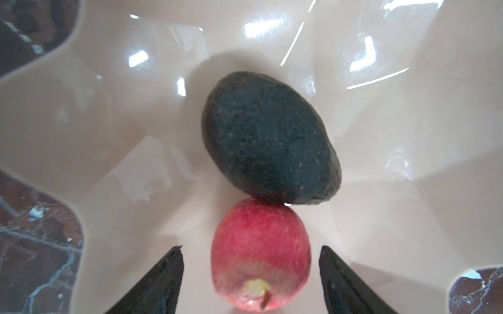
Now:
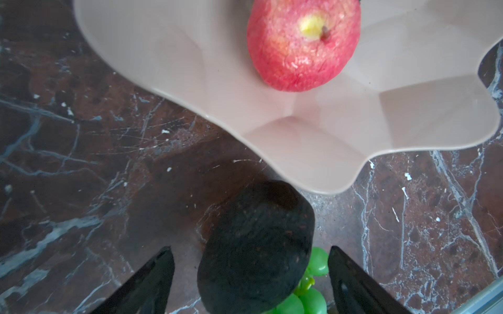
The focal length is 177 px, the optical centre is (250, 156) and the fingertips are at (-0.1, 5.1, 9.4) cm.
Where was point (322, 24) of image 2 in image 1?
[266, 287]
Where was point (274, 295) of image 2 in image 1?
out of view
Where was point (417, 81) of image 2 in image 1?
[390, 269]
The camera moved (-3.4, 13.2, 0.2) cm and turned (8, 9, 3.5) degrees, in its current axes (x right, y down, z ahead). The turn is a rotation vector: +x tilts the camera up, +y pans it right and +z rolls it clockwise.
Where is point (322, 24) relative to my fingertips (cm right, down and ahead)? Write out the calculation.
In image 1: (266, 287)
Lens distortion: small
With the camera's turn undone = (266, 287) rotated by (-8, -9, -3.5) degrees = (248, 328)
Shift in y = 328 - 24 = 304 px
Pixels from centre = 328 - 156 = 172 px
Depth = (focal length × move down - pixels from centre × move ahead) / shift = (177 × 13.2 - 172 × 0.2) / 304 = (2336.4 - 34.4) / 304 = 2302 / 304 = 7.6 cm
Right of the camera ≈ 3.1 cm
Down from the camera ≈ -5.3 cm
Offset = (right, down, depth) - fingertips = (3.1, -5.3, 7.6) - (-0.1, 5.1, 9.4) = (3.2, -10.4, -1.8) cm
Would the fingertips close on that exact spot? no
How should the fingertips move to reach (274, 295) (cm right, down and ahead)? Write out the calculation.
In image 1: out of view, so can't triangulate
Depth by eye ≈ 9.0 cm
Right of the camera ≈ 1.2 cm
Down from the camera ≈ 6.7 cm
Offset = (right, down, depth) - fingertips = (1.2, 6.7, 9.0) - (-0.1, 5.1, 9.4) = (1.3, 1.6, -0.4) cm
Would the fingertips close on that exact spot? maybe
